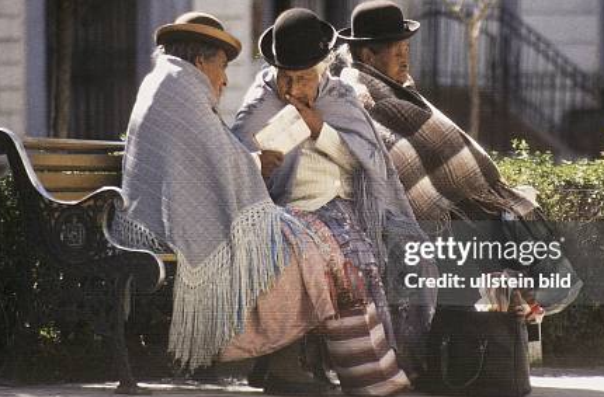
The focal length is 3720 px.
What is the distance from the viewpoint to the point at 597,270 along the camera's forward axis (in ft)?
57.3

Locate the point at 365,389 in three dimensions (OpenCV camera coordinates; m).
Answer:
(0.24, 0.73, 14.26)

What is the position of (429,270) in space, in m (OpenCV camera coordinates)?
(0.51, 0.29, 15.04)

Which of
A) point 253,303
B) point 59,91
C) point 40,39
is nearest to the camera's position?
point 253,303

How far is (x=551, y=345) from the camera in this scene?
17.3m

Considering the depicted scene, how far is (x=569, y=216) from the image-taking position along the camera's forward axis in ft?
57.0

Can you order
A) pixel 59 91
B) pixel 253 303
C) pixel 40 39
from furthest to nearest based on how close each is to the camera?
pixel 40 39, pixel 59 91, pixel 253 303

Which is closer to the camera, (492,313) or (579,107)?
(492,313)

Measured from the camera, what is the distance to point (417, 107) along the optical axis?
15403 millimetres

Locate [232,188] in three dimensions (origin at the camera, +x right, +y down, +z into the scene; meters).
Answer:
(-0.26, -0.04, 14.14)

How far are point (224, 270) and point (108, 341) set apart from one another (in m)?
0.69

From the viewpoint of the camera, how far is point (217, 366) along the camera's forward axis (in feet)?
49.6

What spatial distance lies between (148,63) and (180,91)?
92.3 ft

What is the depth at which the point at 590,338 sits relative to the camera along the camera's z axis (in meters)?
17.4

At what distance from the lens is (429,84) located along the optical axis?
135ft

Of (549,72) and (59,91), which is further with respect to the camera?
(549,72)

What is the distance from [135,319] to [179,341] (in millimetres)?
1039

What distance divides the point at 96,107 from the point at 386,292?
27.7 m

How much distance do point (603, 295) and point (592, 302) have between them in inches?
2.8

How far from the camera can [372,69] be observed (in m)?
15.6

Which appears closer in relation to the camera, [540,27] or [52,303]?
[52,303]

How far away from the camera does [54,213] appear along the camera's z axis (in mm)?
14581

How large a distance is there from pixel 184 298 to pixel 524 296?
1599 millimetres
